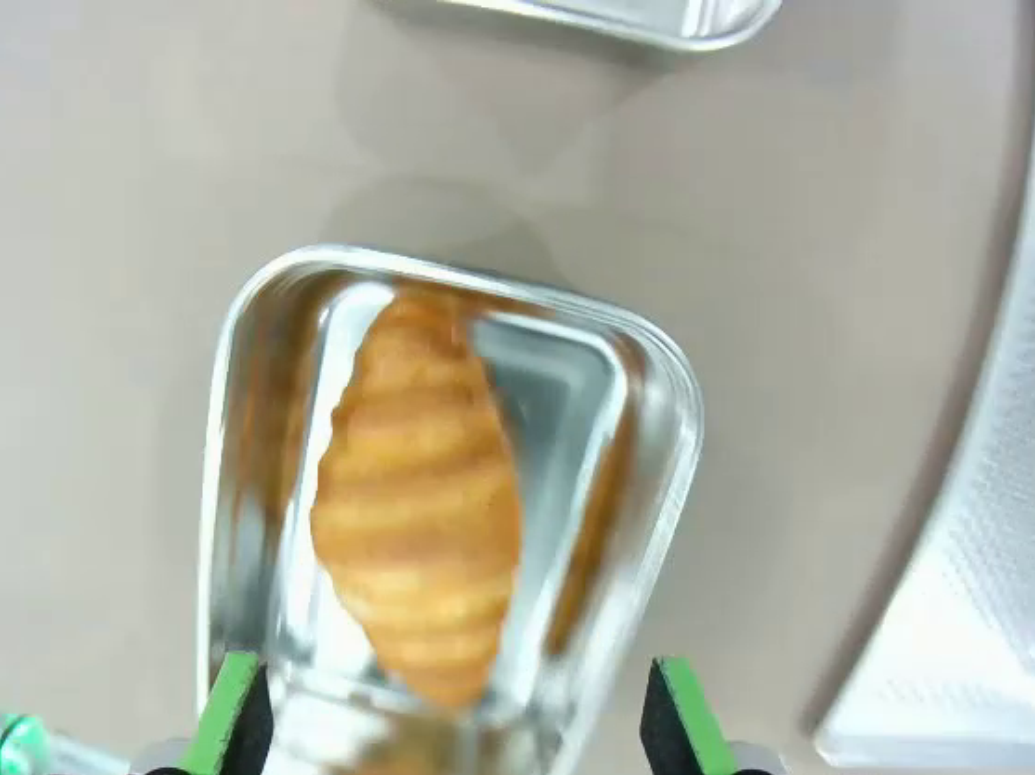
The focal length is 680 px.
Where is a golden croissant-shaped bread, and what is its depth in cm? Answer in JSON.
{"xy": [415, 519], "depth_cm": 19.7}
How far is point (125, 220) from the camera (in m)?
0.212
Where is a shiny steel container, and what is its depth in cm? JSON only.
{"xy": [597, 391], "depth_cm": 21.7}
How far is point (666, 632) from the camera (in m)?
0.256
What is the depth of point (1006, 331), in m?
0.198
